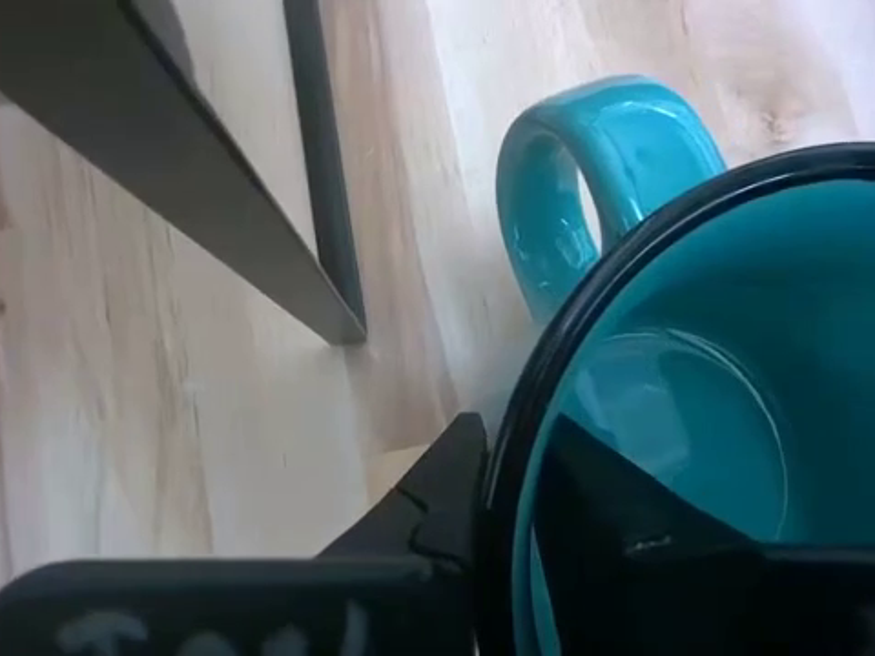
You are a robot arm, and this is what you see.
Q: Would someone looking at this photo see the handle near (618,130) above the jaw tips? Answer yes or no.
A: Yes.
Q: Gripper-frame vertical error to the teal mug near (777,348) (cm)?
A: I'd say 0.8 cm up.
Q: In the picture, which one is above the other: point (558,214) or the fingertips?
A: In the picture, point (558,214) is above the fingertips.
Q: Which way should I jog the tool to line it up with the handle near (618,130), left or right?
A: My answer: right.
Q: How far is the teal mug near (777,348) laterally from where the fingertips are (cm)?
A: 6.0 cm right to line up with the teal mug near (777,348).
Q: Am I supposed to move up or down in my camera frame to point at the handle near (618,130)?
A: Should be up.
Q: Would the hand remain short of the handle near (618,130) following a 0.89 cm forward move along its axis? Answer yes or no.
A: Yes.
